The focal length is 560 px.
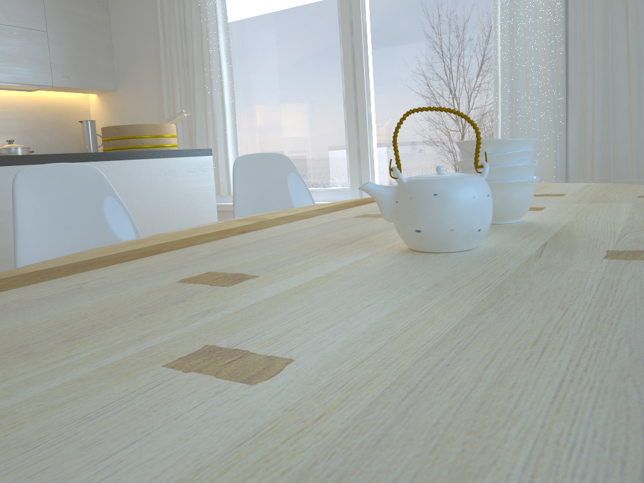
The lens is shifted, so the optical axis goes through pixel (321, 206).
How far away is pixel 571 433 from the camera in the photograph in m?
0.29

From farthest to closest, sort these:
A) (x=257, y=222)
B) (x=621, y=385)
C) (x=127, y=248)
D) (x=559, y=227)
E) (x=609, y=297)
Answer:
(x=257, y=222), (x=127, y=248), (x=559, y=227), (x=609, y=297), (x=621, y=385)

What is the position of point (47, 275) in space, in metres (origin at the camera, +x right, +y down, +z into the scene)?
(-0.40, 0.10, 0.82)

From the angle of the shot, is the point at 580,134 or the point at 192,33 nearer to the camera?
the point at 580,134

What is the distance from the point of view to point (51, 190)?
1.48 m

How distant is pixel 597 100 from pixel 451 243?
8.10 ft

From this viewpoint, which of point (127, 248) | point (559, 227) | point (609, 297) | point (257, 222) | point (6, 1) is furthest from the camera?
point (6, 1)

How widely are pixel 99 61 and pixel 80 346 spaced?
478 centimetres

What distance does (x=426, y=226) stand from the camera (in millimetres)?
775

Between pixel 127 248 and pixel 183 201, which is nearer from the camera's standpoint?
pixel 127 248

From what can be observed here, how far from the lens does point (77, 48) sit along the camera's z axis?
180 inches

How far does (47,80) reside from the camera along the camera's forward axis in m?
4.34

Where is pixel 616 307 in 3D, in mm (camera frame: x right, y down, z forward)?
(260, 89, 490)

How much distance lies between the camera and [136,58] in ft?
15.5

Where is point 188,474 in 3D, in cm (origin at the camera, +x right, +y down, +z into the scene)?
(-6, 13, 27)

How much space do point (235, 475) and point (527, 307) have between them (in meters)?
0.34

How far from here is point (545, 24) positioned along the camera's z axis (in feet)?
9.60

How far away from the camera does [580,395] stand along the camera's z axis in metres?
0.33

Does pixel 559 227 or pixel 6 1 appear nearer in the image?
pixel 559 227

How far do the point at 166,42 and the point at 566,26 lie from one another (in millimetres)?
2950

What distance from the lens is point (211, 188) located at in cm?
301

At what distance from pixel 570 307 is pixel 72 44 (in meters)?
4.82

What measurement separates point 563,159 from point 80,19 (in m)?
3.87
